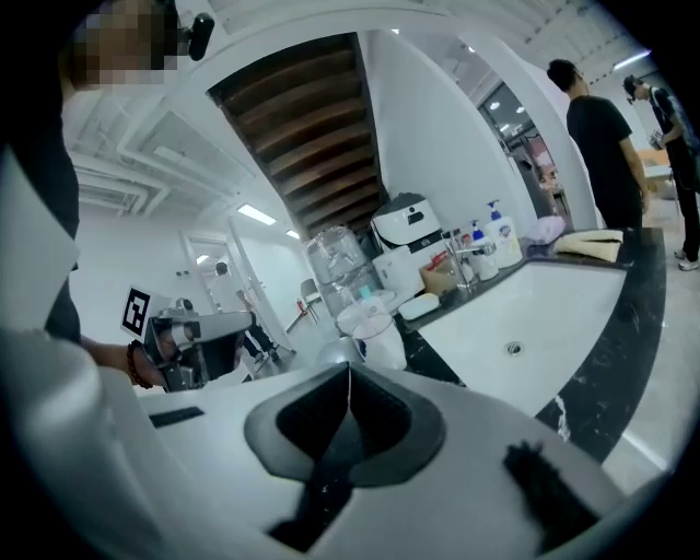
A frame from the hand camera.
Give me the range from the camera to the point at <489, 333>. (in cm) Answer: The camera is 24cm from the point at <489, 333>.
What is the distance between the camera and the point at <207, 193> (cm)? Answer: It's 150cm away.
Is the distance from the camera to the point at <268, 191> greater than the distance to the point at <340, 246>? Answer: Yes.
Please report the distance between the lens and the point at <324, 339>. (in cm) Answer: That's 208cm.
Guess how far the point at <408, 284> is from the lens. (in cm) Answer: I'd say 110cm.
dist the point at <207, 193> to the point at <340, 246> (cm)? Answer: Roughly 184cm in a straight line.
